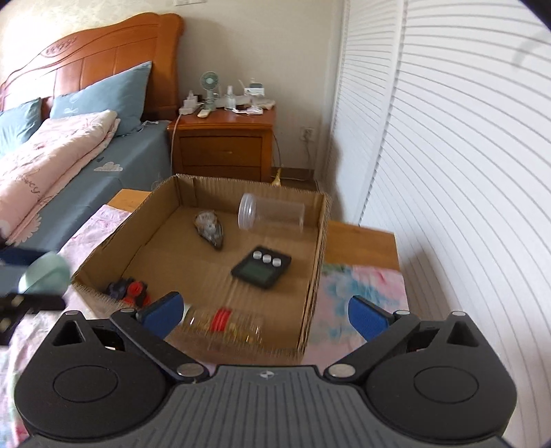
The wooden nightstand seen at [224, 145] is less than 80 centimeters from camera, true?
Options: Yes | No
No
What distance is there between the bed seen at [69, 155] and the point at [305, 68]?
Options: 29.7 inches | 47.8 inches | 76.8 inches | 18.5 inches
47.8 inches
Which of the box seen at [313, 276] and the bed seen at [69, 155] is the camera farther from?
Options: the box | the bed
the bed
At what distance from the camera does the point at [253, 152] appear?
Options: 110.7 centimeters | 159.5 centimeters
110.7 centimeters
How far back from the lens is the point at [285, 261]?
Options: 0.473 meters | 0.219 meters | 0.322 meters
0.322 meters
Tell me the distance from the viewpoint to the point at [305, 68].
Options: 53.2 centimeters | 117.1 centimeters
117.1 centimeters
